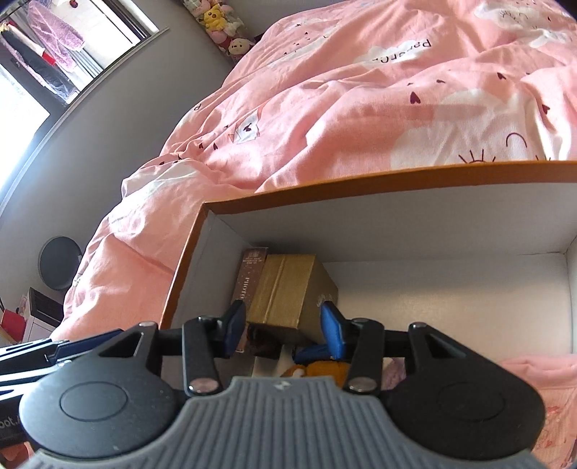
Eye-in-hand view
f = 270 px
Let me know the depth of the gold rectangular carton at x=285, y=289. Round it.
about 0.20m
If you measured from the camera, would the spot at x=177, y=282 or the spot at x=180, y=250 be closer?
the spot at x=177, y=282
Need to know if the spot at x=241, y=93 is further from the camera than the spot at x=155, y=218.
yes
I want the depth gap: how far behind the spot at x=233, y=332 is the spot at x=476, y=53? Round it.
about 0.18m
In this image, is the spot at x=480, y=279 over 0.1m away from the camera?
yes
